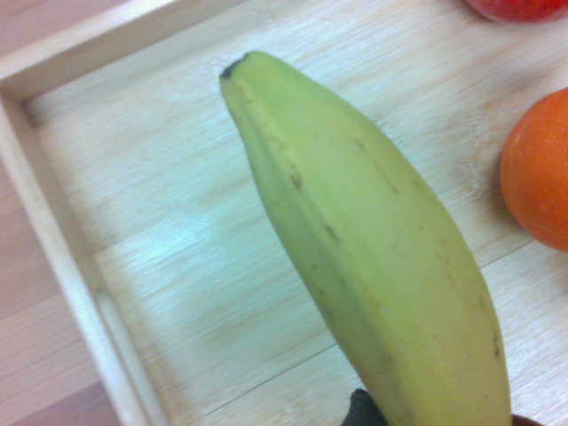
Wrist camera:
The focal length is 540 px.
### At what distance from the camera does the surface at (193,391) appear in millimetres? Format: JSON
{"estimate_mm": 230}

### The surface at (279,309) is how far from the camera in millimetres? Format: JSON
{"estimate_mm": 233}

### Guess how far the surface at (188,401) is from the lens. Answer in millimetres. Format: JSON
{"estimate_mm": 229}

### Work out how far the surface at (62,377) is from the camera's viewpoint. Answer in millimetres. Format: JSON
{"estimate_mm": 231}

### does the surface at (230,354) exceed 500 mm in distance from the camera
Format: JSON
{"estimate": false}

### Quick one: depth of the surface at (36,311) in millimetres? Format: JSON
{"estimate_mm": 232}

